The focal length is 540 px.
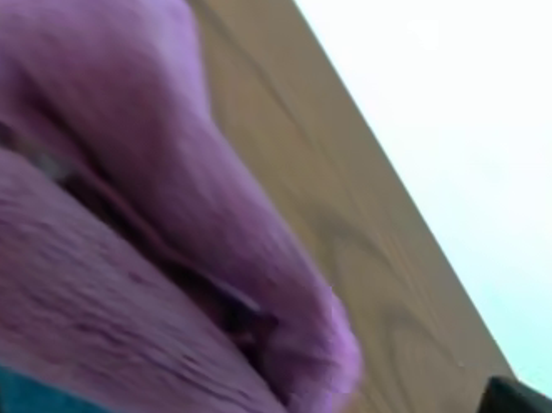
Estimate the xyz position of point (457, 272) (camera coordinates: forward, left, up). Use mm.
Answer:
(491, -159, -58)

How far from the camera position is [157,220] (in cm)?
16.7

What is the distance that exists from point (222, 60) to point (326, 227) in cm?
12.0

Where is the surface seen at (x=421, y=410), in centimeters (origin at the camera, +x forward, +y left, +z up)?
(39.2, -10.2, -14.6)

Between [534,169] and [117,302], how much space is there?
0.364m

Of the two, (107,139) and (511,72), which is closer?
(107,139)

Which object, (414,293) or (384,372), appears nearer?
(384,372)

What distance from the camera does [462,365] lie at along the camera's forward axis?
45.0 centimetres

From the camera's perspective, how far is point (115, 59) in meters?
0.159

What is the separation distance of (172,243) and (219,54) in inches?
6.23

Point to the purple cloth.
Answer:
(110,230)

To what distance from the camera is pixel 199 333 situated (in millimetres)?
141

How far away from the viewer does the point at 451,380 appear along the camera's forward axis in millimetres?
431

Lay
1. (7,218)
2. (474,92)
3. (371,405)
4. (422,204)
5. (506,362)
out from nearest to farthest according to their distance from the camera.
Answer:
1. (7,218)
2. (371,405)
3. (474,92)
4. (422,204)
5. (506,362)

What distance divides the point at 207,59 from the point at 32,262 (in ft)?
0.614

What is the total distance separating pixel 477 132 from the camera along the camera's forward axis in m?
0.407

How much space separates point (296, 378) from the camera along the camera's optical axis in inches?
6.28

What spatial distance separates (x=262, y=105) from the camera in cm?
31.4
